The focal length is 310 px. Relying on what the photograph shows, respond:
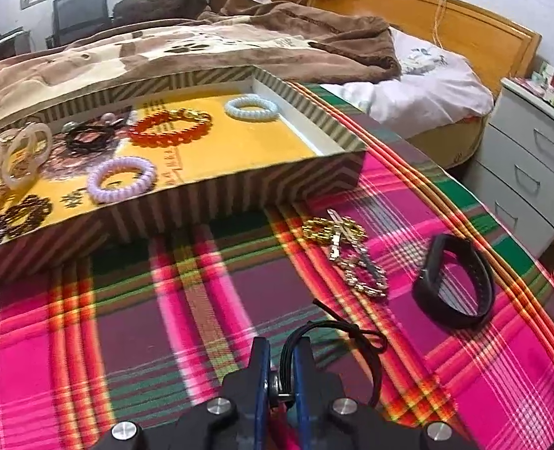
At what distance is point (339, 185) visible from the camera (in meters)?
0.22

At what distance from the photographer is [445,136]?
746 mm

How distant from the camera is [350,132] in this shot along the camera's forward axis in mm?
223

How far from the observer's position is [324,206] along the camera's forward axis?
211mm

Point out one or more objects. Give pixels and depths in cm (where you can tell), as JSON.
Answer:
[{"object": "black cord bracelet", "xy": [351, 342]}, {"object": "black band", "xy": [454, 289]}, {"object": "striped tray", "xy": [206, 201], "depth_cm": 17.6}, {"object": "gold chain bracelet", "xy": [347, 251]}]

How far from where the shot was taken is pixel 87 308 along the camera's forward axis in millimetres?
137

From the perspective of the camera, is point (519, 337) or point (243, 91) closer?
point (519, 337)

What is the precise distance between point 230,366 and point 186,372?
0.02m

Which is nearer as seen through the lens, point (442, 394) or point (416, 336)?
point (442, 394)

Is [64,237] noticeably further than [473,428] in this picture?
Yes

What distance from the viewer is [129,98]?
0.31 meters

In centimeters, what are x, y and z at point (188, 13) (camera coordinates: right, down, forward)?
(-62.2, -153.3, 175.5)

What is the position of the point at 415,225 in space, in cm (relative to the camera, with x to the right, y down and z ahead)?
(10.0, -0.2, 20.8)

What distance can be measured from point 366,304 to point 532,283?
156 millimetres

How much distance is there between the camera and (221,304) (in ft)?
0.49

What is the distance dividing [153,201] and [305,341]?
0.11 m

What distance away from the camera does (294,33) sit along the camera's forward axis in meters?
1.18

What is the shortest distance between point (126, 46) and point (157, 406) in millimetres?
1092
